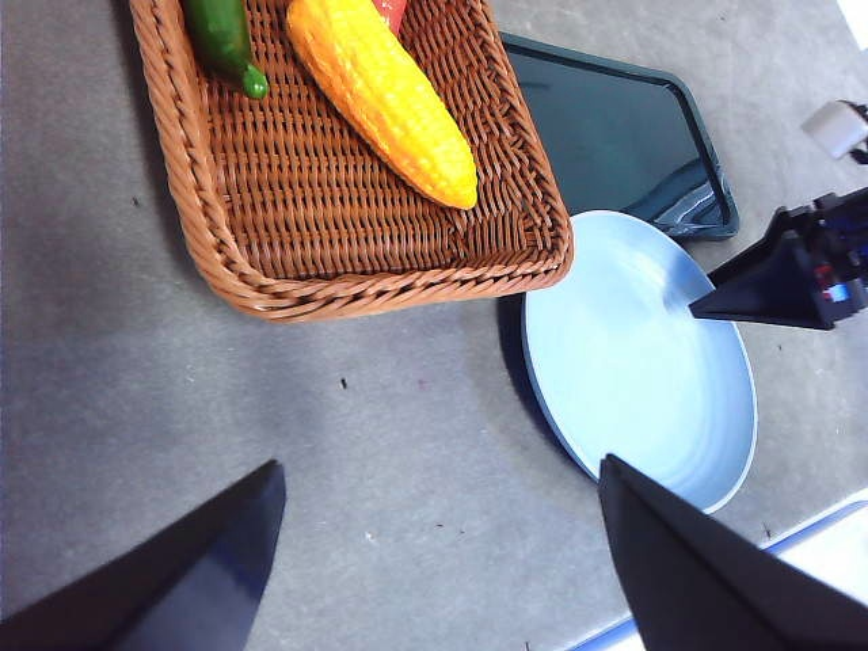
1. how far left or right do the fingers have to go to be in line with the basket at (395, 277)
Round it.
Left 0.02 meters.
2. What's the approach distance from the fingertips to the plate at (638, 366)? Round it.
0.28 meters.
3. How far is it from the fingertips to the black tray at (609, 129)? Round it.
0.44 meters.
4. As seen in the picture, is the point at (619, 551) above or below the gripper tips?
Below.
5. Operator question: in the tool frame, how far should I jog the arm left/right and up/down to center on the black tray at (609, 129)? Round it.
Right 0.13 meters, then up 0.05 meters.
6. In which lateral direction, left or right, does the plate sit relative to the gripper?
Right.
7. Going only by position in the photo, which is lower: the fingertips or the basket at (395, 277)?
The fingertips.
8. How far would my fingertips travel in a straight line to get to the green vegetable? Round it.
0.25 meters.
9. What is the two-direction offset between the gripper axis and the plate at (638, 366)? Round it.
Right 0.13 meters, then down 0.10 meters.
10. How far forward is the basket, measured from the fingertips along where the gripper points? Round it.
0.15 meters.
